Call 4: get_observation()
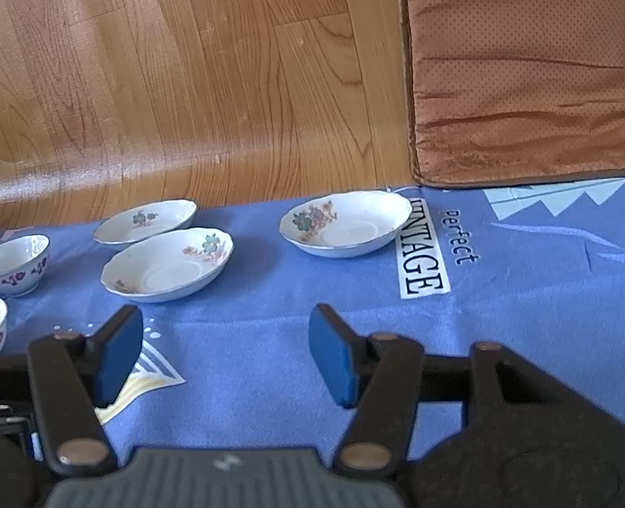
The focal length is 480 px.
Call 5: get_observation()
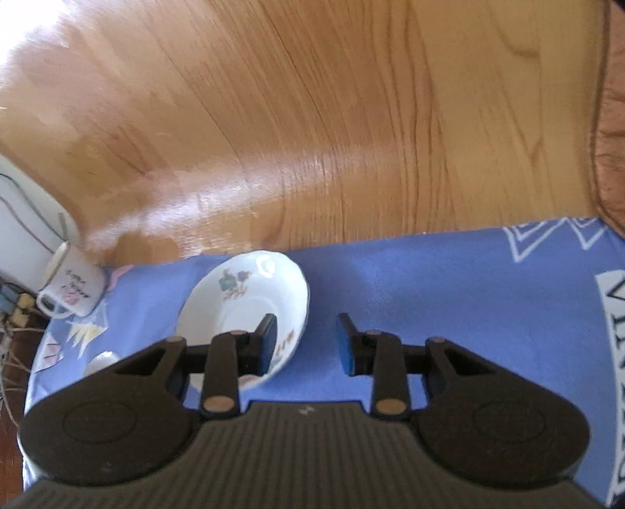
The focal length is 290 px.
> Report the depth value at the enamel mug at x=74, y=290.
31.2 cm
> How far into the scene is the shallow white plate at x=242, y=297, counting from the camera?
23.3 cm
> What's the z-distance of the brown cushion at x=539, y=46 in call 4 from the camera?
45.6 cm
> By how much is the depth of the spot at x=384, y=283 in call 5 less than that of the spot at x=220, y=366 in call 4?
10.3 cm
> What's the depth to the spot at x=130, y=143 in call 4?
59.1 cm
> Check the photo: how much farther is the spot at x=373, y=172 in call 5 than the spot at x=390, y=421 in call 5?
17.7 cm
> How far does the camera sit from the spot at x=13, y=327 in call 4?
35.8 cm
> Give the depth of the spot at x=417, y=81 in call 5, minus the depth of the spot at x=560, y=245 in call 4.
-16.3 cm
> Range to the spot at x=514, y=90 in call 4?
48.5 cm
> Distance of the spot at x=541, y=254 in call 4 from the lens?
33.2 cm
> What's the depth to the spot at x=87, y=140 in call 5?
26.6 cm
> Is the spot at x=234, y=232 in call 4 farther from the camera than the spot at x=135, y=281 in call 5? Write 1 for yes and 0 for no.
1
